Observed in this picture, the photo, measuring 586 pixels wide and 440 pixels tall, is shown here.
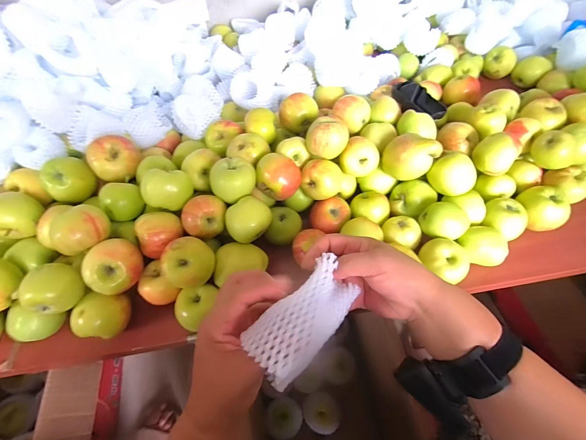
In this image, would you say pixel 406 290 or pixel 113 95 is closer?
pixel 406 290

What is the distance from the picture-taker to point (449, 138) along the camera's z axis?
48.4cm

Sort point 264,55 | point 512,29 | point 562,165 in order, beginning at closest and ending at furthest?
point 562,165 < point 264,55 < point 512,29

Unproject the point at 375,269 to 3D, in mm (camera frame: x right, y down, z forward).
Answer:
(78, 47, 278)

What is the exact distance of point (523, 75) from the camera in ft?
2.152

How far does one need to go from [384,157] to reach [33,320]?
524 mm

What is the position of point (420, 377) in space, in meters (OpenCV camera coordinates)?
(0.121, 0.150, 0.279)

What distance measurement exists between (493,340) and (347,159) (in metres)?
0.286

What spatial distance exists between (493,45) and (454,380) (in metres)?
0.755

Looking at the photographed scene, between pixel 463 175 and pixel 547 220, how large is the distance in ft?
0.495

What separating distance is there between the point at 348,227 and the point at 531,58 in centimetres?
60.9

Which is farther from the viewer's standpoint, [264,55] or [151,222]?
[264,55]

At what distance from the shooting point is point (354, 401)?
673 millimetres

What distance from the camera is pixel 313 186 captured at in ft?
1.429

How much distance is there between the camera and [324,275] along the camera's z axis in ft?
0.895

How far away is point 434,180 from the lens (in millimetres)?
445

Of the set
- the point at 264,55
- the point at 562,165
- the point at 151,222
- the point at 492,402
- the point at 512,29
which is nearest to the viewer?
the point at 492,402

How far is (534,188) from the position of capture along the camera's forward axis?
457 mm

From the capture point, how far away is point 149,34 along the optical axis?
605 millimetres

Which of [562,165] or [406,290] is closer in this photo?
[406,290]

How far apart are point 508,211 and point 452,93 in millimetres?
301

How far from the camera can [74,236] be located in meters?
0.352

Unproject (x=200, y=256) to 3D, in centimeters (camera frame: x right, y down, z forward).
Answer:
(-11.6, 4.6, 36.9)
